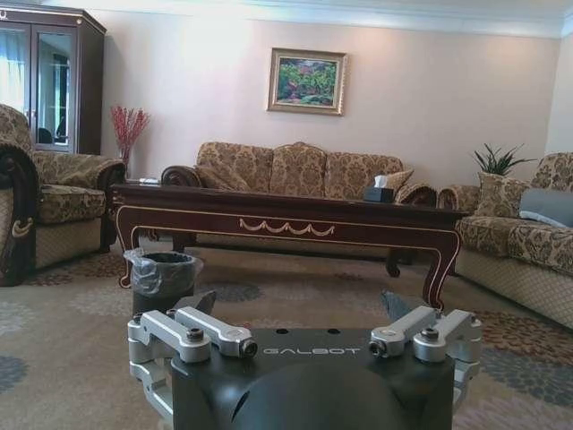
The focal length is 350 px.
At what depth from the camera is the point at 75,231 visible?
81.44 inches

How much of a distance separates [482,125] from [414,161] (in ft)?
2.608

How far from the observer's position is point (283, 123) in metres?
3.740

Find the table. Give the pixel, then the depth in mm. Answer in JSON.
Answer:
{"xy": [286, 225], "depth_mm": 1687}

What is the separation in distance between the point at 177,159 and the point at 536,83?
3.853 meters

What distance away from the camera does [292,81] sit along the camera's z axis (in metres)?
3.687

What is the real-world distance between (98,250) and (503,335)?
2374 mm

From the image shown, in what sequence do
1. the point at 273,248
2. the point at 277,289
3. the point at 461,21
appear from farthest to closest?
1. the point at 461,21
2. the point at 273,248
3. the point at 277,289

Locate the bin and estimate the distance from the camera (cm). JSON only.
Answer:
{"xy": [162, 277], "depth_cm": 118.6}

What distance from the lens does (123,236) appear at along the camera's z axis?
5.602 feet

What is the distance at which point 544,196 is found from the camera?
207.9cm

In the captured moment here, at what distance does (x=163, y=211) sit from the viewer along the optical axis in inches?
66.56

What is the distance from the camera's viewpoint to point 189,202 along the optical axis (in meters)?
1.679

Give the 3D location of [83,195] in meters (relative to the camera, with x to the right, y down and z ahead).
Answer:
(-1.139, -0.124, 2.005)

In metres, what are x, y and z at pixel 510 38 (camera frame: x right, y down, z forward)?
(2.382, -1.866, 3.610)

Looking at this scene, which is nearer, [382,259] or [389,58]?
[382,259]

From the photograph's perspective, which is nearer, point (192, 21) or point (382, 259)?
point (382, 259)

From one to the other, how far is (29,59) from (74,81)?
0.470 metres

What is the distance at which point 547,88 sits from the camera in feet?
11.875
